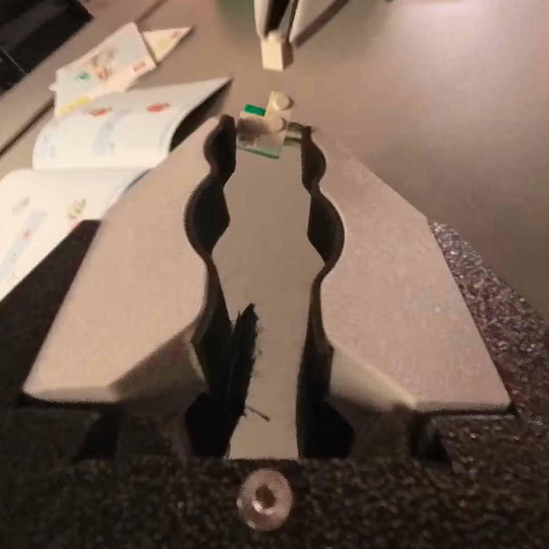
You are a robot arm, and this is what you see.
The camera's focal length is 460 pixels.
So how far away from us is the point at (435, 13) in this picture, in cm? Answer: About 32.6 centimetres.
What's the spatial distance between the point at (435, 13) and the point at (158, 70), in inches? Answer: About 11.3 inches apart.
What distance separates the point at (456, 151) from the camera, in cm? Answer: It's about 23.8 centimetres away.
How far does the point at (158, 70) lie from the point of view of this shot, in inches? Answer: It's about 18.2 inches away.
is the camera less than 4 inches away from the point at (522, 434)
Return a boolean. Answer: true
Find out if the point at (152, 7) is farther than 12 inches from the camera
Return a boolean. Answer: true
